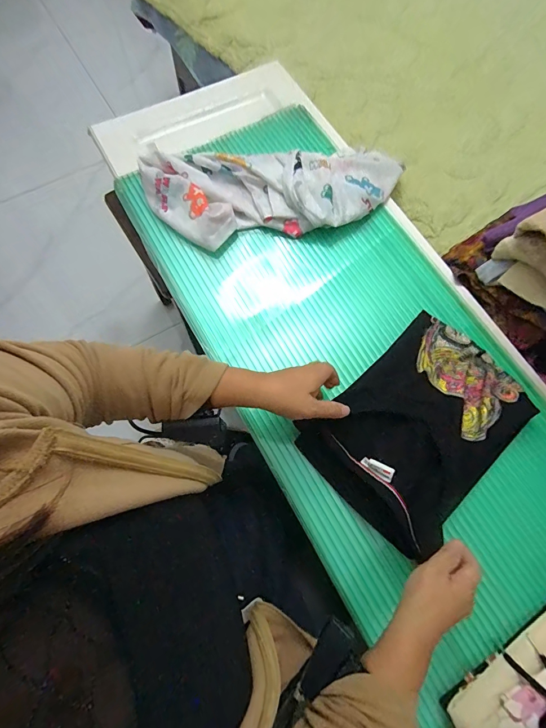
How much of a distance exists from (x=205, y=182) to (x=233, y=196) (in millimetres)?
54

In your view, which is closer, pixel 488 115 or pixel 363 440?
pixel 363 440

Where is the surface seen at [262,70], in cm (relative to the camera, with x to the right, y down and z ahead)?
(-2.3, -60.8, 77.8)

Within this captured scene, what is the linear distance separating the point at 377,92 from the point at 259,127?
307mm

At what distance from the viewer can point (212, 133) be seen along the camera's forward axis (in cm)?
79.7

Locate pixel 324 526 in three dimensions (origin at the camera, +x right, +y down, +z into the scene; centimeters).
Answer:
(6.8, 21.7, 47.0)

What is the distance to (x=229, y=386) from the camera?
0.403 m

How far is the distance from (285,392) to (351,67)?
849 mm

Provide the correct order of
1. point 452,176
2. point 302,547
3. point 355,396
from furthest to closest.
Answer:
point 452,176, point 355,396, point 302,547

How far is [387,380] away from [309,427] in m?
0.134

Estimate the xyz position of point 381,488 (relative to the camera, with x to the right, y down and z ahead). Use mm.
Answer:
(142, 165, 470)

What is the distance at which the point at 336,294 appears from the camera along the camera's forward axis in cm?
72.0

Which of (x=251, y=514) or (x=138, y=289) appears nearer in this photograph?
(x=251, y=514)

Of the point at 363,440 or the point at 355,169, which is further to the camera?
the point at 355,169

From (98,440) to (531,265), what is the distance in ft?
2.063

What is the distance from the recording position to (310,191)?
0.627 meters

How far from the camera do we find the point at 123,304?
51.56 inches

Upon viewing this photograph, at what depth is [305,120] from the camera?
2.331ft

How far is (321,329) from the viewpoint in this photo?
0.749 meters

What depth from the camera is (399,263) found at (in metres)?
0.668

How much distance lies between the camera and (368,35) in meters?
0.880

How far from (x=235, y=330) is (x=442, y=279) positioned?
0.398 m

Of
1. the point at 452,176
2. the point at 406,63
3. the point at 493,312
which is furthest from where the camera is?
the point at 406,63
